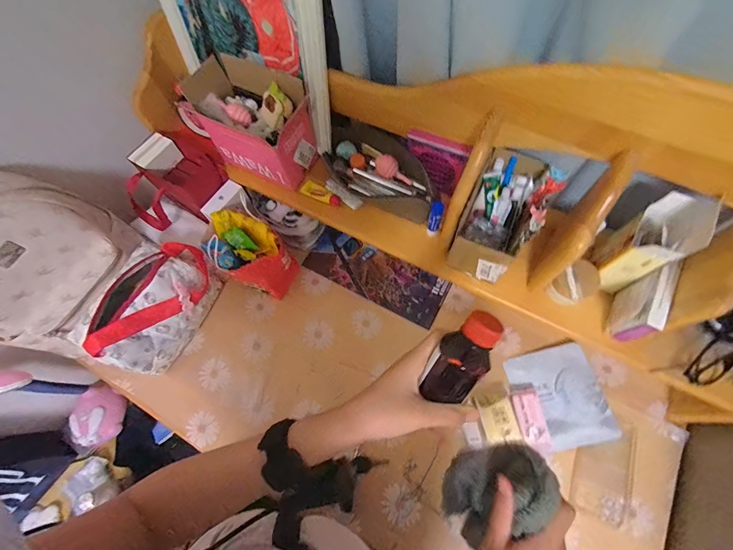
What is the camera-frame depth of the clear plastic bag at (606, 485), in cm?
52.8
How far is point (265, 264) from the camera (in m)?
0.55
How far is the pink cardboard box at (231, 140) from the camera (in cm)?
55.7
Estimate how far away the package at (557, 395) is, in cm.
56.4
